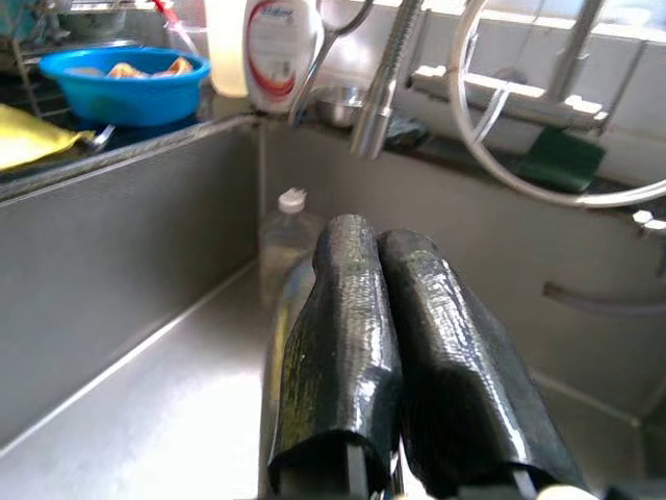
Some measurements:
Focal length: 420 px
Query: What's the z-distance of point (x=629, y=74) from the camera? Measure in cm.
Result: 35.0 cm
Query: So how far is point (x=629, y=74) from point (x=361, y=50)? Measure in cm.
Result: 26.7 cm
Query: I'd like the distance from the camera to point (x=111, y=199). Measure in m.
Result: 0.386 m
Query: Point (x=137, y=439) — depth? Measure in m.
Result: 0.391 m
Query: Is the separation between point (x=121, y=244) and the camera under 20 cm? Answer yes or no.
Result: no
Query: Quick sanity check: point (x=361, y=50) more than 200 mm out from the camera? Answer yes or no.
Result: yes
